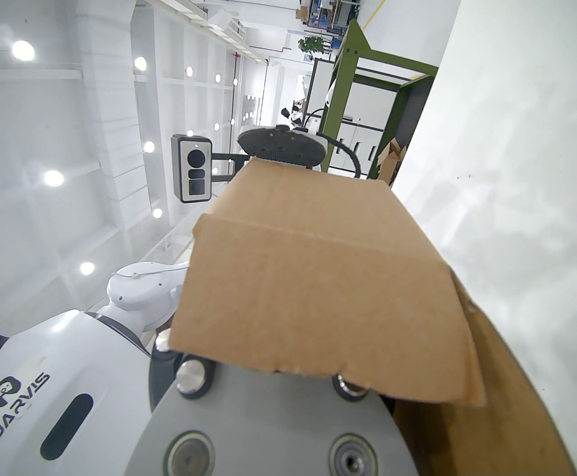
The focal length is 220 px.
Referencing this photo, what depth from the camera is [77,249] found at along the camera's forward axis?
359.2 centimetres

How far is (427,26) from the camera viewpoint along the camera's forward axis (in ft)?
4.890

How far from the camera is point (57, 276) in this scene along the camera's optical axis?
10.751 ft

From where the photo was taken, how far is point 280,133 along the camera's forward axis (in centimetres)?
13.4

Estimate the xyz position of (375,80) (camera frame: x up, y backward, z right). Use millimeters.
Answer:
(714, -973, 459)

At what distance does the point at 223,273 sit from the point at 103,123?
4692 mm

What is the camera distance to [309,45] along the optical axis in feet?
14.868

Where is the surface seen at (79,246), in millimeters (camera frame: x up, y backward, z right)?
(-271, -3636, -3481)

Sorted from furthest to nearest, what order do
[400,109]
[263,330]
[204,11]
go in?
[204,11], [400,109], [263,330]

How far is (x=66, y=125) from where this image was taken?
305.5 cm

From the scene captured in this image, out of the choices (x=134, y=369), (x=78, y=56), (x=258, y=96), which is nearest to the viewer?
(x=134, y=369)

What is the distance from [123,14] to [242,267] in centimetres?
516.1

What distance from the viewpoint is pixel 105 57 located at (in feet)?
10.039

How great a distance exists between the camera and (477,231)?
0.262m

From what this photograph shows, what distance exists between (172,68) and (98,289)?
467.0 cm

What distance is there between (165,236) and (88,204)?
1666 mm

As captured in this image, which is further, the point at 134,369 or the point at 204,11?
the point at 204,11

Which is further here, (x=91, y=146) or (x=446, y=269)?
(x=91, y=146)

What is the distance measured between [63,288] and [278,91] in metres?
6.371

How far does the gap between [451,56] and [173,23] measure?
18.441ft

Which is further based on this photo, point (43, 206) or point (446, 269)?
point (43, 206)

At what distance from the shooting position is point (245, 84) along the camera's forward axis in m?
5.967

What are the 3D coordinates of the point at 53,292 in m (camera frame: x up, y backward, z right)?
(-0.996, -3.255, -3.611)
